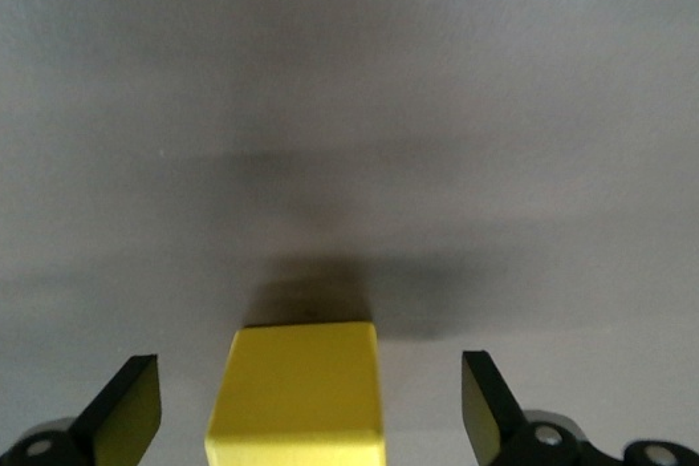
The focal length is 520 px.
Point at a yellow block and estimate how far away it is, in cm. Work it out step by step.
Location: (296, 424)
Endpoints: (215, 406), (380, 406)
Size in pixels = 380 - 215 = 165 px
True size ≈ 4.8 cm
Distance = focal length · true size / size in pixels = 520 · 4.8 / 165 = 15.1 cm
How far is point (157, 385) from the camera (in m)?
0.149
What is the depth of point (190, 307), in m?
0.179
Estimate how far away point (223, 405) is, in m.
0.148
